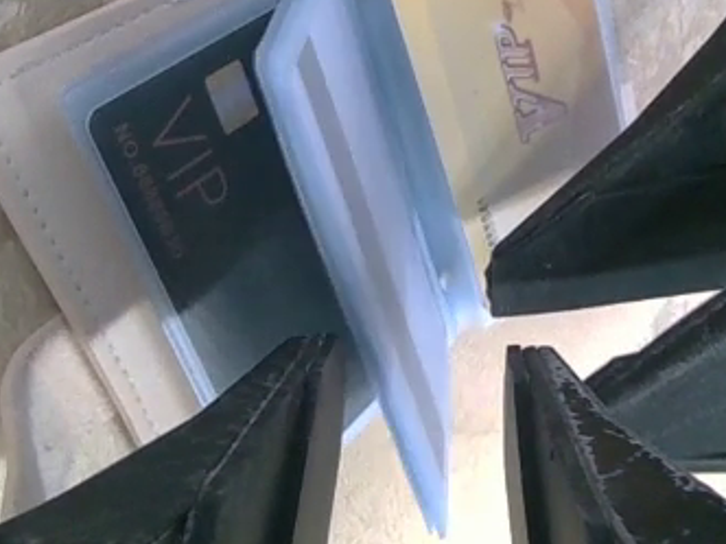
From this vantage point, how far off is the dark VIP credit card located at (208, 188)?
0.172 meters
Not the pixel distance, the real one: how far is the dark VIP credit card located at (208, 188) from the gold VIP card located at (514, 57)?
0.074 meters
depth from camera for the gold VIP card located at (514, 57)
0.200 meters
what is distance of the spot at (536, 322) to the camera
0.257 meters
